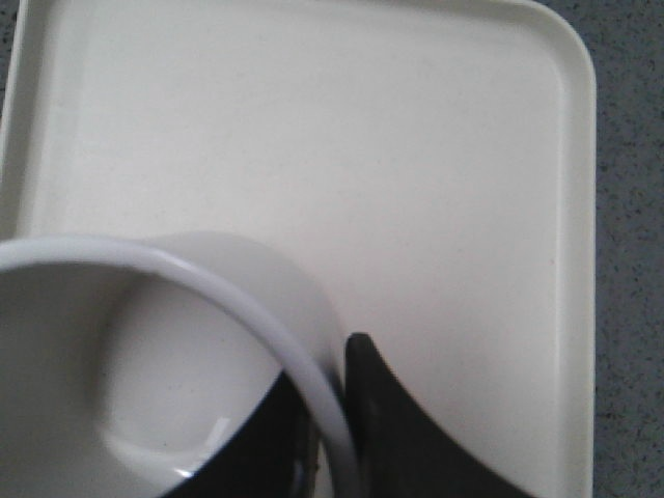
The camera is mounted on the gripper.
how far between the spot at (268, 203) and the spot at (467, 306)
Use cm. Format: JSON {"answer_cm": 8.9}
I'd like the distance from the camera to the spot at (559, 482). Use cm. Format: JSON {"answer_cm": 20.0}
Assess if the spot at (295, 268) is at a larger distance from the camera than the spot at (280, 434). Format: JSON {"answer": true}
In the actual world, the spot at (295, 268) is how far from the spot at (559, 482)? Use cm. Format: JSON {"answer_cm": 13.2}
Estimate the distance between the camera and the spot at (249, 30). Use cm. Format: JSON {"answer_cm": 20.4}
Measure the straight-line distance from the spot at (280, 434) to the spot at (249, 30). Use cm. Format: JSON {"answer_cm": 17.1}
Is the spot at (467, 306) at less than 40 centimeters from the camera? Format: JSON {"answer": true}
